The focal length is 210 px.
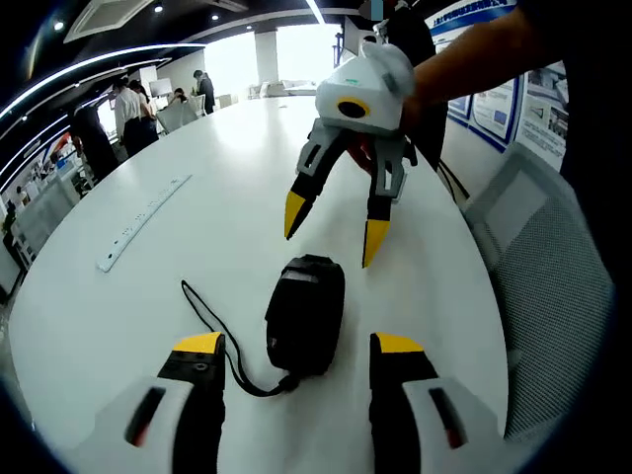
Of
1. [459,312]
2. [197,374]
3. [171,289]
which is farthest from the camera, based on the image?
[171,289]

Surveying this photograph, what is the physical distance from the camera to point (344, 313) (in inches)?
7.47

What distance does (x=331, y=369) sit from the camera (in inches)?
5.94

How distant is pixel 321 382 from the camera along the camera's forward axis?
0.471ft

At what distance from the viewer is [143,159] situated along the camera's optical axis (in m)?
0.70

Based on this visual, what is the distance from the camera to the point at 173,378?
58 millimetres

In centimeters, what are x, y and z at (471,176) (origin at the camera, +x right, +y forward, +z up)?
(187.8, 170.3, 69.5)

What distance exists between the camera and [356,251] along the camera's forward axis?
0.25m

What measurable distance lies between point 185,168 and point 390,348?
612 millimetres

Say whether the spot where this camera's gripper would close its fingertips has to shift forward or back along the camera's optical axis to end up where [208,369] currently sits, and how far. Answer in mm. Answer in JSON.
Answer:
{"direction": "back", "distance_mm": 46}

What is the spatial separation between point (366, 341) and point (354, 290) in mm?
57

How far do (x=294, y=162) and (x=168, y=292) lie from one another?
357 mm

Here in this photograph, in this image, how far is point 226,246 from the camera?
26.4 centimetres

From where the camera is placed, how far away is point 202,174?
1.447 feet

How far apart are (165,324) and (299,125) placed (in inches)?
28.55

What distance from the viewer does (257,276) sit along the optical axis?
0.23 meters

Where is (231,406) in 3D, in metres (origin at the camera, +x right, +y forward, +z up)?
(-0.064, 0.126, -0.146)

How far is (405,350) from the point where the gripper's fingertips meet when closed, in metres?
0.06

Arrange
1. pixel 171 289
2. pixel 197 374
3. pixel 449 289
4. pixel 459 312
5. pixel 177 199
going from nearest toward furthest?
1. pixel 197 374
2. pixel 459 312
3. pixel 449 289
4. pixel 171 289
5. pixel 177 199

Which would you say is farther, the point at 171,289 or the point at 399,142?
the point at 171,289

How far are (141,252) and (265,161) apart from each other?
0.33 meters

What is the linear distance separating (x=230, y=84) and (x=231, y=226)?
5.50m

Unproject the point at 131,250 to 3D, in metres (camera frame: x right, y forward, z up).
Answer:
(-0.308, 0.270, -0.022)

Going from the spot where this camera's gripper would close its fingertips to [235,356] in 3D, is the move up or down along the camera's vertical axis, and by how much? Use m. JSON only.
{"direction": "down", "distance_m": 0.053}

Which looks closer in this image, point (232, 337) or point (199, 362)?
point (199, 362)

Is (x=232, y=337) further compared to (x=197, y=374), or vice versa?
(x=232, y=337)

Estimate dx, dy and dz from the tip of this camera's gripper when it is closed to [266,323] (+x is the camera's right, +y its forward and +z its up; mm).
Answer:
(-42, 71, -25)
